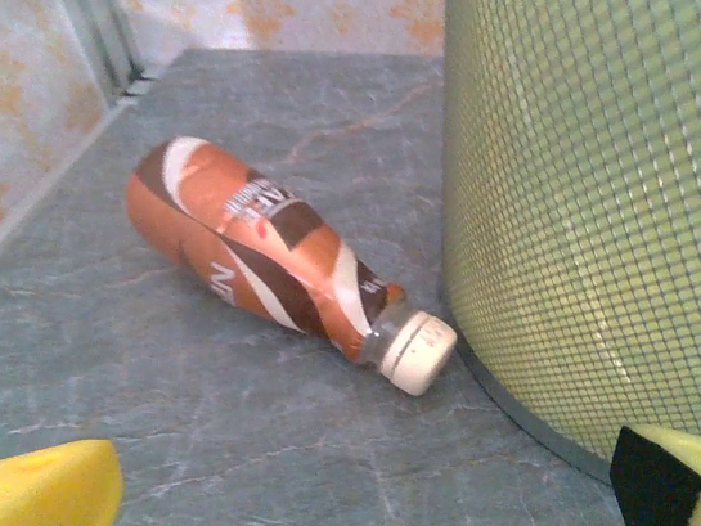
Question: How far off is the brown-labelled bottle located at (274, 259) from point (557, 482)?
a. 19.6cm b. 13.8cm c. 27.9cm
Answer: b.

Question: Estimate the camera's range to point (557, 482).
a. 10.0cm b. 18.5cm c. 5.4cm d. 2.9cm
Answer: b.

Question: Which is nearest the camera out of point (200, 405) and point (320, 107)?
a. point (200, 405) b. point (320, 107)
Answer: a.

Question: How far away does the brown-labelled bottle located at (274, 259) sit from the point where this was shot?
a. 10.1cm b. 2.4cm c. 4.9cm d. 20.8cm
Answer: d.

Question: Depth estimate for point (589, 511), please.
a. 9.8cm b. 17.8cm c. 32.0cm
Answer: b.

Question: Can you tell how far point (189, 157) is from the camera?
a. 32.8cm b. 23.4cm
Answer: b.

Question: Estimate the camera's range to point (484, 241).
a. 9.0cm b. 16.9cm
Answer: b.

Question: Range to point (695, 190)?
a. 9.7cm b. 5.4cm
Answer: a.

